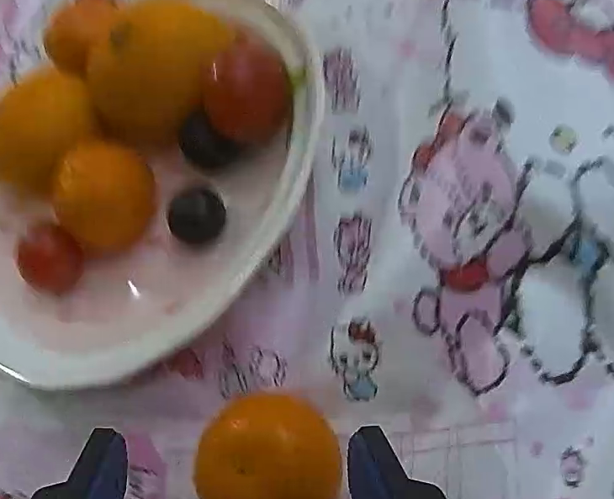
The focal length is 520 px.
Is the point at <113, 296> nearer than 10 centimeters to the camera or not?
No
What's the straight distance from the point at <509, 303> over to the point at <113, 296>? Roughly is fine.
15 centimeters
Roughly how far is the point at <428, 272> from the point at <314, 260> in the actual scene? Roughly is fine.
4 centimeters
How far does the point at <529, 197> lie from the point of view of this shot? Roughly is fine.
14 centimeters
Can you tell how far the point at <216, 118> is from the camera? Roughly is fine.
18 centimeters
What's the range from the camera to the point at <9, 483>? Roughly is fine.
18 centimeters
